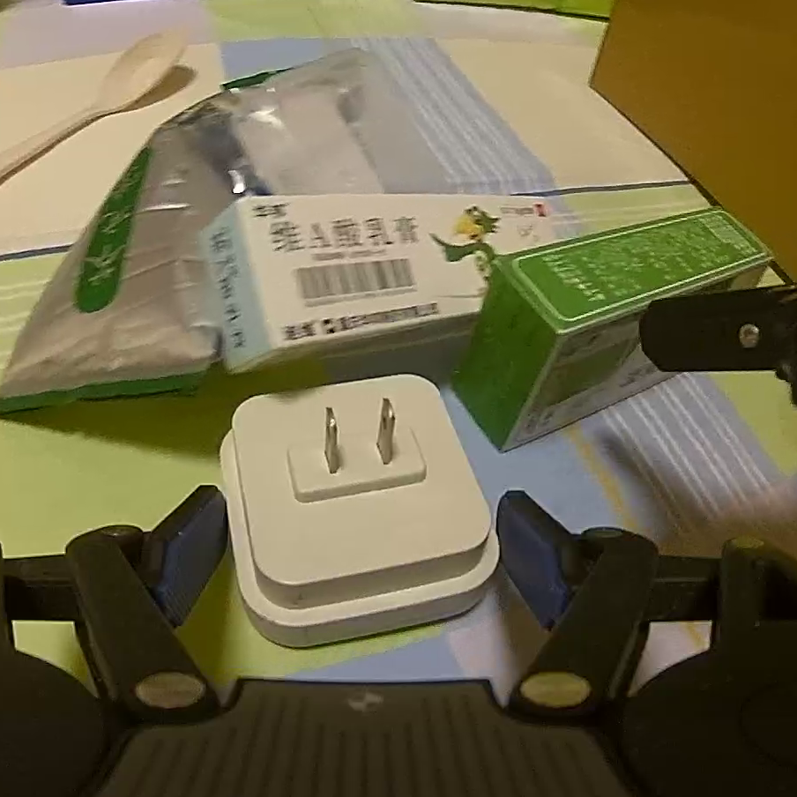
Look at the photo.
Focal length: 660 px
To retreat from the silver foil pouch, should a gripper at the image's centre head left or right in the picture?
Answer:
right
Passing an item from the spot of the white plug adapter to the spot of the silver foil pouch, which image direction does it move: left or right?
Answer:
left
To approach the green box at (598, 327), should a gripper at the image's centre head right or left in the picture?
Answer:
right
